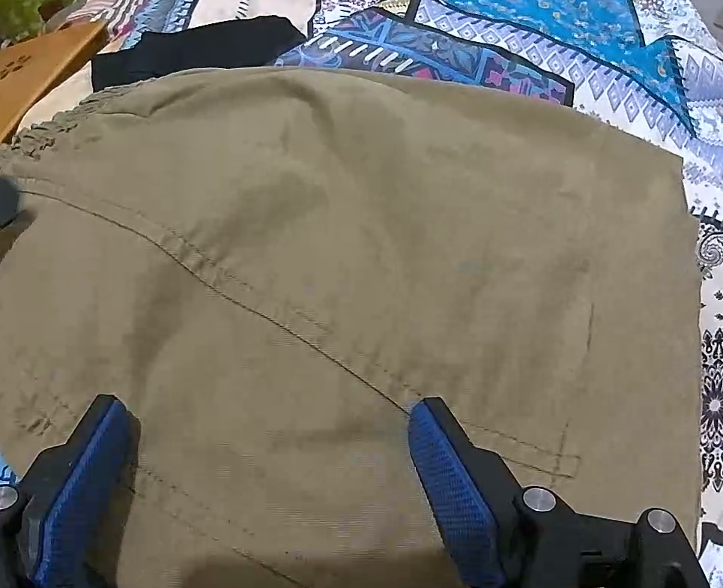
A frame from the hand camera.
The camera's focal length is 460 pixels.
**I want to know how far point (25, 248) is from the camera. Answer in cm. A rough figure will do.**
14

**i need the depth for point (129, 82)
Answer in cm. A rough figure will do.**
42

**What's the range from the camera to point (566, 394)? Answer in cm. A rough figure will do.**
13

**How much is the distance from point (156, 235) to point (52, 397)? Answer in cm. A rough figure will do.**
6

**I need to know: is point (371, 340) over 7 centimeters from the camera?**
Yes

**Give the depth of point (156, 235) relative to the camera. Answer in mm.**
142

